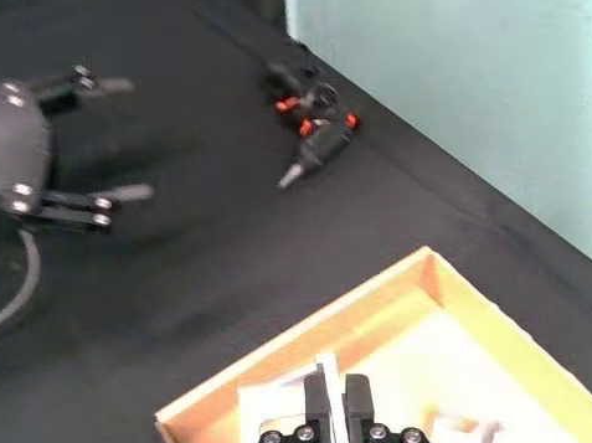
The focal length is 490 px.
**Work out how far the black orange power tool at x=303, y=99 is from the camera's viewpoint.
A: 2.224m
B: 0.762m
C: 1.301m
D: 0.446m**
D: 0.446m

